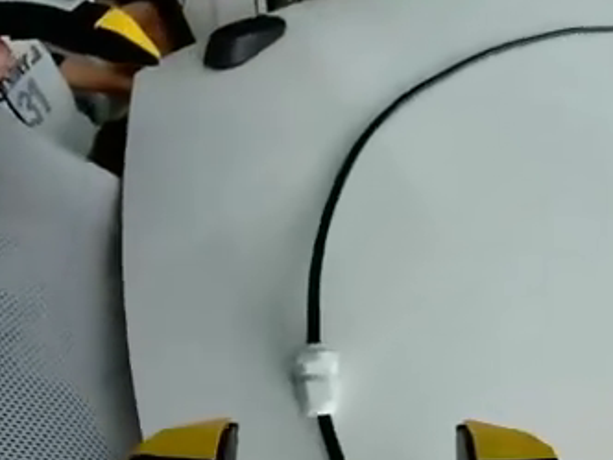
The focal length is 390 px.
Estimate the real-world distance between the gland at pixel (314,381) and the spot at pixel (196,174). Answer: 0.183 m.
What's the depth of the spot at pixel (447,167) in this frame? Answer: 0.234 m.
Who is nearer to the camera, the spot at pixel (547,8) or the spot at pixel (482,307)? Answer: The spot at pixel (482,307).
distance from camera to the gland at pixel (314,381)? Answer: 0.171 m.
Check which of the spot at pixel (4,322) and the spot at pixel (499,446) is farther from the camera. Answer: The spot at pixel (4,322).
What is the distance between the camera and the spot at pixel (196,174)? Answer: 0.287 m.
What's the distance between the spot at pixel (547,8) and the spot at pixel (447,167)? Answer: 0.316 m.
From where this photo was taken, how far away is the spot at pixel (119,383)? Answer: 0.217 m.
